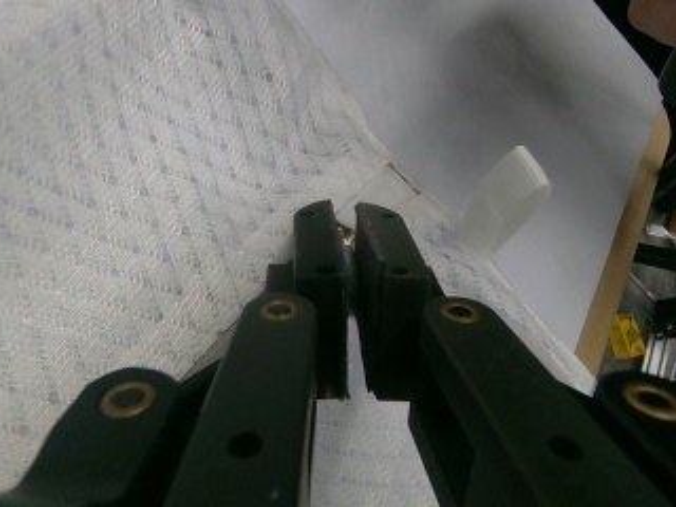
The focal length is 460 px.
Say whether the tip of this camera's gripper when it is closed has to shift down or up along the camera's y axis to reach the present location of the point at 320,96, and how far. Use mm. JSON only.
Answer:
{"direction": "up", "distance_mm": 40}

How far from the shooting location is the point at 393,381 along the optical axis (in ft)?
0.283

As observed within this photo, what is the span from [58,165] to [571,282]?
165mm

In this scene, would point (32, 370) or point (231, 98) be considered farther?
point (231, 98)

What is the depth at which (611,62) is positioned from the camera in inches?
9.33

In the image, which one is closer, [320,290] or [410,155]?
[320,290]

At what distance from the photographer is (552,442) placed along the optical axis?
5.2 cm

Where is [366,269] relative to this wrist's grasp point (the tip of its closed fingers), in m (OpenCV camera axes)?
(0.007, 0.008, -0.017)

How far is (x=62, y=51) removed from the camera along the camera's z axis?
3.66 inches

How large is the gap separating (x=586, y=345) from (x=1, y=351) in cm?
17.9

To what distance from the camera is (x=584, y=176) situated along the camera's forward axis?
19.4cm

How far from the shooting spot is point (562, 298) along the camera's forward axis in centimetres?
16.6

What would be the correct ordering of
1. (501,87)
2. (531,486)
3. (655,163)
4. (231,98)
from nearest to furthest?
(531,486)
(231,98)
(501,87)
(655,163)

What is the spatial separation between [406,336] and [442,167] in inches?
3.35

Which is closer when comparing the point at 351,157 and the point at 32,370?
the point at 32,370

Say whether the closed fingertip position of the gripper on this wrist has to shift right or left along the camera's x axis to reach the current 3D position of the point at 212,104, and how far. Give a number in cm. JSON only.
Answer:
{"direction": "left", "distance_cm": 3.0}

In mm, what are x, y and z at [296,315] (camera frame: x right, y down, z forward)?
(-7, 10, 74)

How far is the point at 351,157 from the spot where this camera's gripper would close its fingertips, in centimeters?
3.2

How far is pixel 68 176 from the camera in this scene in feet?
0.303

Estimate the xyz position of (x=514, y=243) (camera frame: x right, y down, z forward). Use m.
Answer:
(0.060, -0.003, 0.161)

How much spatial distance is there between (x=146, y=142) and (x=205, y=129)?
1.5 centimetres

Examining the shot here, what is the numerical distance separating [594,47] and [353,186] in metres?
0.182

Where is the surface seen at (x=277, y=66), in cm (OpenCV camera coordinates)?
(-1.6, -5.0, 12.2)

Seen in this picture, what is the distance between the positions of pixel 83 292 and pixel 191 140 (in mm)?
43

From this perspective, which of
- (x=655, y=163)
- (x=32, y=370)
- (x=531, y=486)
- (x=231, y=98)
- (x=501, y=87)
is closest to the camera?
(x=531, y=486)

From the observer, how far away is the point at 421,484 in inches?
4.55

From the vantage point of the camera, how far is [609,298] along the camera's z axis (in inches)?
7.47
